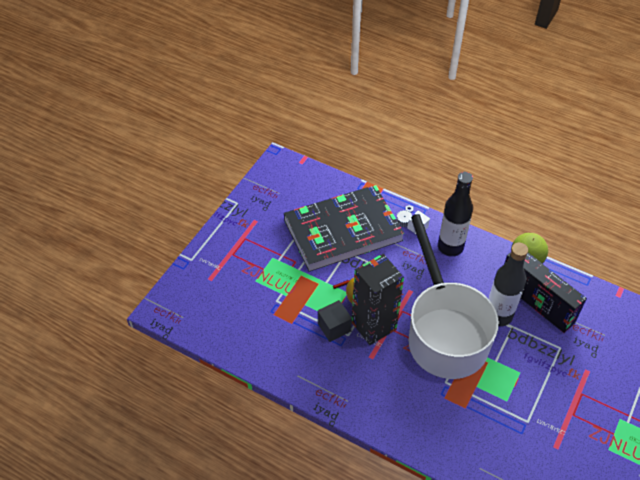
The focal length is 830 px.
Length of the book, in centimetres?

About 23 cm, I think.

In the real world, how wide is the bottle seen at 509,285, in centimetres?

I'd put it at 6 cm.

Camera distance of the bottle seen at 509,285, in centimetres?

Approximately 161 cm.

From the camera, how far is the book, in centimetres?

Around 185 cm.

